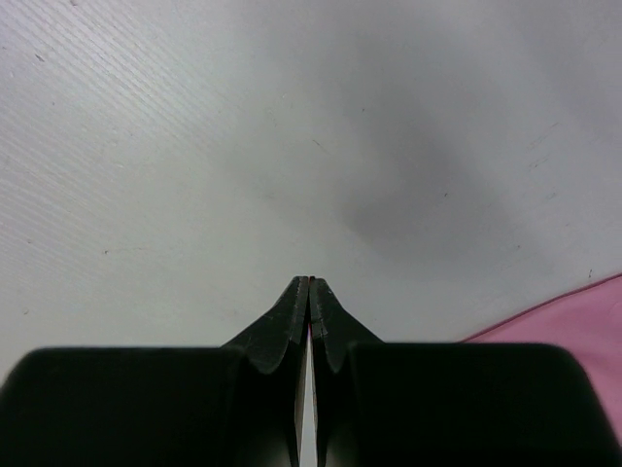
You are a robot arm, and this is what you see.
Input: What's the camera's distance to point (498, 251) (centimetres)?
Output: 20.4cm
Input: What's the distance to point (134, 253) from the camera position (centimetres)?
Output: 19.5cm
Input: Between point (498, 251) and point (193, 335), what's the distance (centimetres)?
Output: 18.0cm
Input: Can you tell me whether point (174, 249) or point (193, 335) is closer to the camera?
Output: Point (174, 249)
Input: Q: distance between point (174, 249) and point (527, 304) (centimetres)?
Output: 20.5cm
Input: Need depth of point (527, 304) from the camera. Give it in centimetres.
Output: 22.7cm
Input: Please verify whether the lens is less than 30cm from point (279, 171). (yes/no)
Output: Yes
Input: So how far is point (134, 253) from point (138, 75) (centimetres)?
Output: 8.8cm
